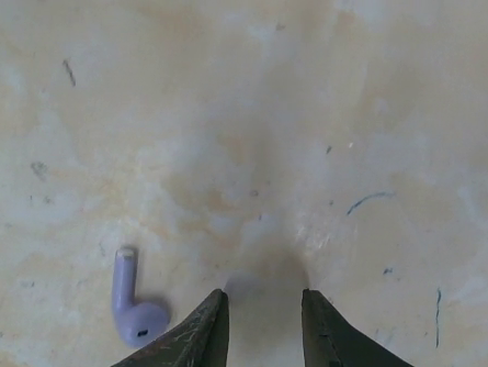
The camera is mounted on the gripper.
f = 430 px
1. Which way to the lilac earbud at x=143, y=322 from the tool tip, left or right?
Left
